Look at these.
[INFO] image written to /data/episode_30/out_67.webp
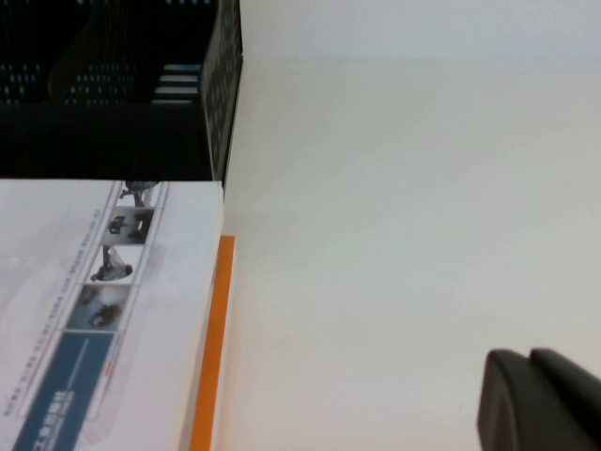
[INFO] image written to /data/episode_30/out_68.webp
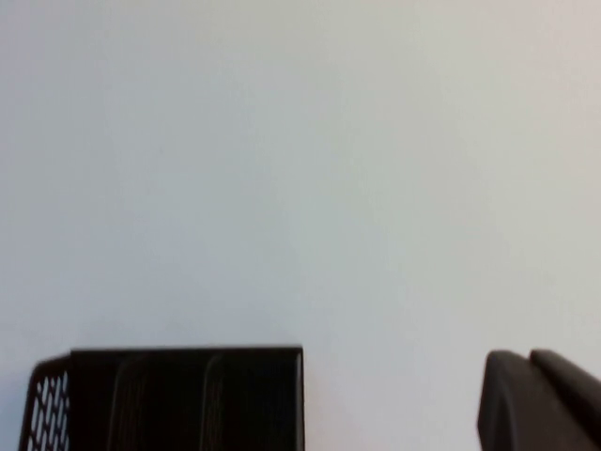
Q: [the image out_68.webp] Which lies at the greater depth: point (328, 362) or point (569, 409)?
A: Point (328, 362).
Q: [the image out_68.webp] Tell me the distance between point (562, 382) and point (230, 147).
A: ~531 mm.
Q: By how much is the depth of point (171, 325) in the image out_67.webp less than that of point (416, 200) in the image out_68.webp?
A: 390 mm.
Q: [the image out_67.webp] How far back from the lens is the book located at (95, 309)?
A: ~209 mm.
